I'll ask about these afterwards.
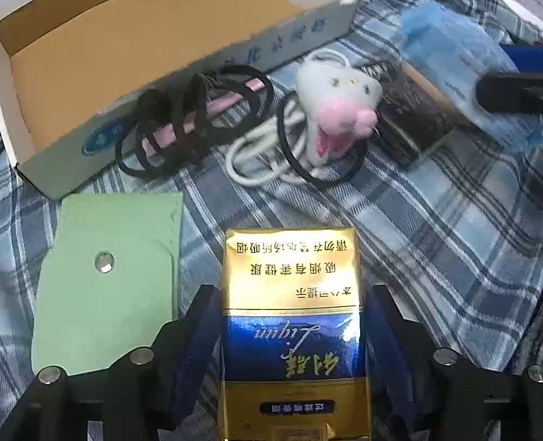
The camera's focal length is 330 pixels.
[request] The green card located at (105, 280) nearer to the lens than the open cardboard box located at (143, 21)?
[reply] Yes.
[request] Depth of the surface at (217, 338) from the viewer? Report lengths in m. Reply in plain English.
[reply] The camera sees the surface at (217, 338) at a depth of 0.111 meters.
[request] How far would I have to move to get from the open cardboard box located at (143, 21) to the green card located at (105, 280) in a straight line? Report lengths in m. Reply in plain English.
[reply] The real-world distance between the open cardboard box located at (143, 21) and the green card located at (105, 280) is approximately 0.204 meters.
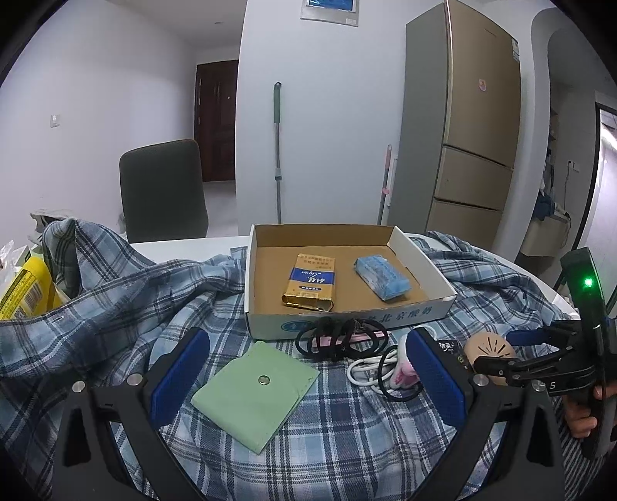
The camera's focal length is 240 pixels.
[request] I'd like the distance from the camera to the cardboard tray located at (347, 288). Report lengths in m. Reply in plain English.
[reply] Seen from the camera, the cardboard tray located at (347, 288) lies at a depth of 0.305 meters.
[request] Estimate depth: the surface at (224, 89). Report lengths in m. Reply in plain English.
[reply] Along the camera's viewing axis, the surface at (224, 89) is 2.894 meters out.
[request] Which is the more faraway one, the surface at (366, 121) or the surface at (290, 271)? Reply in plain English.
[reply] Measured from the camera, the farther of the surface at (366, 121) and the surface at (290, 271) is the surface at (366, 121).
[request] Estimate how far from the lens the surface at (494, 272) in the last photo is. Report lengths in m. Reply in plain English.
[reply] The depth at the surface at (494, 272) in the last photo is 0.300 meters.
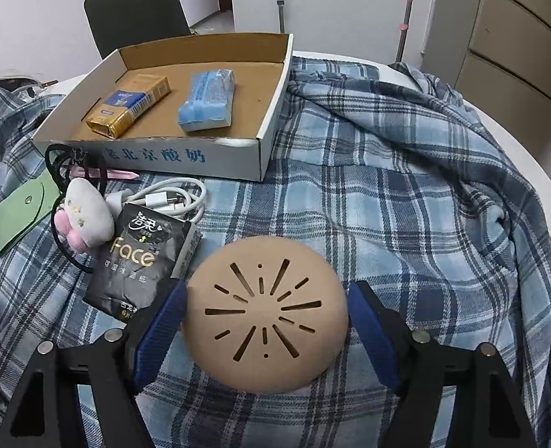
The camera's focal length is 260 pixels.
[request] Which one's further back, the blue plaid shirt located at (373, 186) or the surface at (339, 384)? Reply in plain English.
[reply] Of the blue plaid shirt located at (373, 186) and the surface at (339, 384), the camera is farther from the blue plaid shirt located at (373, 186).
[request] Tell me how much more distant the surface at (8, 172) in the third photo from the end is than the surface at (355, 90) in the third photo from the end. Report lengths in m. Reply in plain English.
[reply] The difference in camera distance, the surface at (8, 172) in the third photo from the end minus the surface at (355, 90) in the third photo from the end, is 0.023 meters.
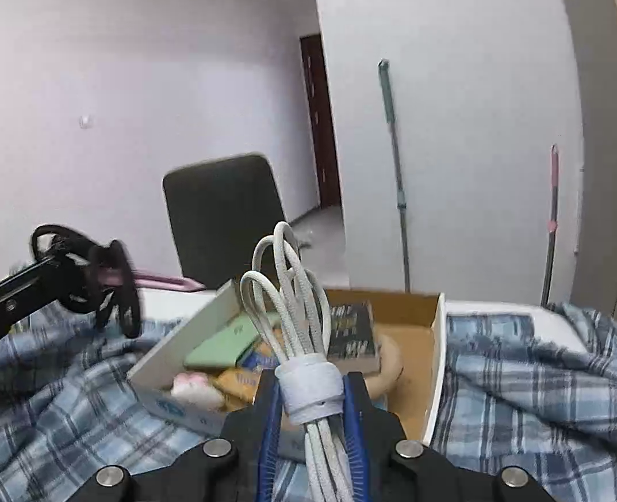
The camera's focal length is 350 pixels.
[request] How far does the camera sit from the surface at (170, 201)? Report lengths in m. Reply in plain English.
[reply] The range from the camera to the surface at (170, 201) is 1.043 meters.
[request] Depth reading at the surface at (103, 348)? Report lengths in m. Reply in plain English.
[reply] The camera's distance to the surface at (103, 348) comes out to 0.321 meters.
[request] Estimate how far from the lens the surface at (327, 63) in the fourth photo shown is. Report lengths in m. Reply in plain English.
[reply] The surface at (327, 63) in the fourth photo shown sits 1.255 meters from the camera.
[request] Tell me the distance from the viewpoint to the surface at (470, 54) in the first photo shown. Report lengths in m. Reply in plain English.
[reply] The surface at (470, 54) in the first photo shown appears at a camera distance of 0.103 meters.
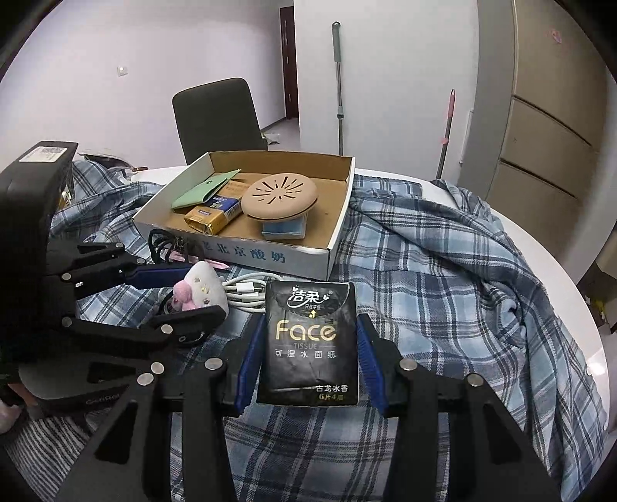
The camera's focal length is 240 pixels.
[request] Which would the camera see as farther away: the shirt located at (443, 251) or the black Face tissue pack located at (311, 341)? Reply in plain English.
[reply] Of the shirt located at (443, 251) and the black Face tissue pack located at (311, 341), the more distant from the viewpoint is the shirt.
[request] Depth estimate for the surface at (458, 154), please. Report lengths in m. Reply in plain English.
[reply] Measured from the camera, the surface at (458, 154) is 1.022 meters away.
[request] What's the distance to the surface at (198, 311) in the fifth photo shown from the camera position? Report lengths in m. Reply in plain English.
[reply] Seen from the camera, the surface at (198, 311) in the fifth photo shown lies at a depth of 0.139 meters.
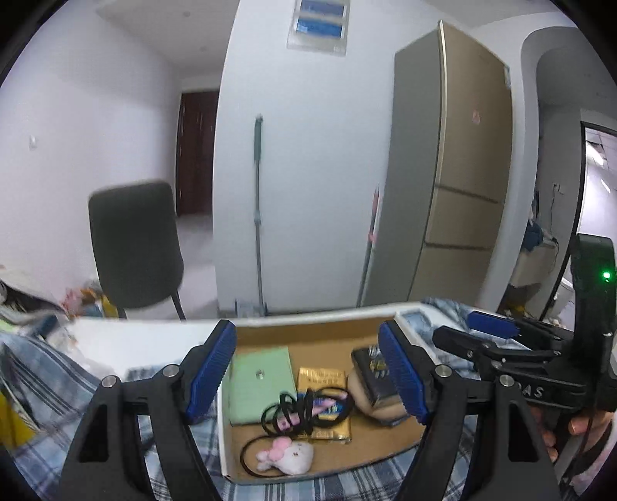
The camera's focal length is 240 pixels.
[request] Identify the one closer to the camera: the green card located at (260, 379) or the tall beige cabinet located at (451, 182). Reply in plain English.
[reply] Of the green card located at (260, 379) and the tall beige cabinet located at (451, 182), the lower depth value goes to the green card.
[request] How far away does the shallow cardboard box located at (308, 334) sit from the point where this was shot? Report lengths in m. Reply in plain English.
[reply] The z-distance from the camera to the shallow cardboard box located at (308, 334) is 0.298 meters.
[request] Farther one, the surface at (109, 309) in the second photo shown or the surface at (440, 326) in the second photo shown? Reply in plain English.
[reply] As for the surface at (109, 309) in the second photo shown and the surface at (440, 326) in the second photo shown, the farther away is the surface at (440, 326) in the second photo shown.
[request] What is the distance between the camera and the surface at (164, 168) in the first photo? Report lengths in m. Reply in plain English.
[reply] The picture puts the surface at (164, 168) in the first photo at a depth of 0.164 meters.
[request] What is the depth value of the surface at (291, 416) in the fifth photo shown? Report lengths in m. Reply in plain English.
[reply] Looking through the camera, the surface at (291, 416) in the fifth photo shown is about 0.129 meters away.
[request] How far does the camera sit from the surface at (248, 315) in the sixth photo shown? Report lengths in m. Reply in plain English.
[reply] The surface at (248, 315) in the sixth photo shown lies at roughly 1.467 meters from the camera.
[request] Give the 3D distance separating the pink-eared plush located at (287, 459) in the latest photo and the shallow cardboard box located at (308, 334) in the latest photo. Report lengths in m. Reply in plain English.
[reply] The distance separating the pink-eared plush located at (287, 459) in the latest photo and the shallow cardboard box located at (308, 334) in the latest photo is roughly 0.173 meters.
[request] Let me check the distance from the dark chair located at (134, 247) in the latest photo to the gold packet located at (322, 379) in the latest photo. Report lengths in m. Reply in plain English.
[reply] The Euclidean distance from the dark chair located at (134, 247) in the latest photo to the gold packet located at (322, 379) in the latest photo measures 0.841 meters.
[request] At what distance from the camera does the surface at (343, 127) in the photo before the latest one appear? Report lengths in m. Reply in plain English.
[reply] In camera coordinates, the surface at (343, 127) in the photo before the latest one has a depth of 1.167 meters.
